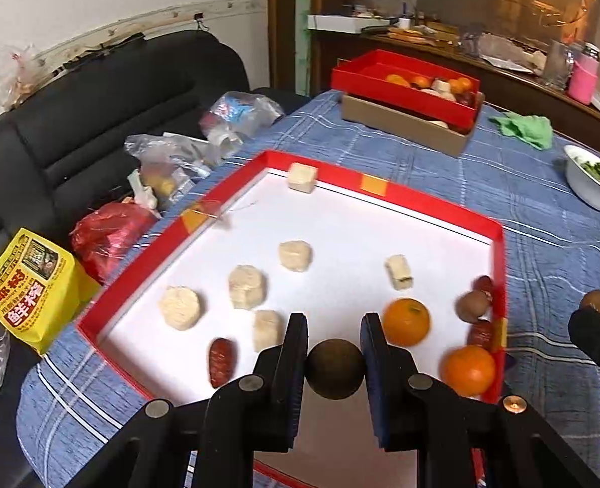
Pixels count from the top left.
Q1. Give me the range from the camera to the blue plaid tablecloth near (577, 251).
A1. Approx. 25 centimetres

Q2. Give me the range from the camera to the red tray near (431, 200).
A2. Approx. 28 centimetres

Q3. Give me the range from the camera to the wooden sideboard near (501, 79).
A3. Approx. 64 centimetres

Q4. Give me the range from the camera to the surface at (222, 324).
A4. Approx. 21 centimetres

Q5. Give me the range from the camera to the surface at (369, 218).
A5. Approx. 29 centimetres

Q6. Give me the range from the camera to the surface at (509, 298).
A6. Approx. 22 centimetres

